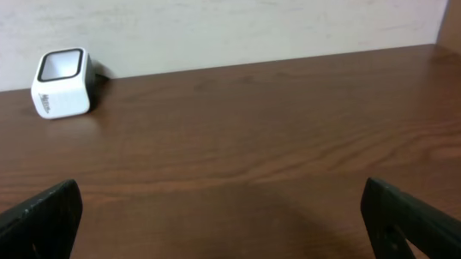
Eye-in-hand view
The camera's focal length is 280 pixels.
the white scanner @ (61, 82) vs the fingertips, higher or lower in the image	Higher
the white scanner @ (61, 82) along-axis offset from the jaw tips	34.8 centimetres
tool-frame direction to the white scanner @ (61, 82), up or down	Down
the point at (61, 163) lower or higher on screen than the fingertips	Higher
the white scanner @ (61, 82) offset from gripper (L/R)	Left 25.7 centimetres
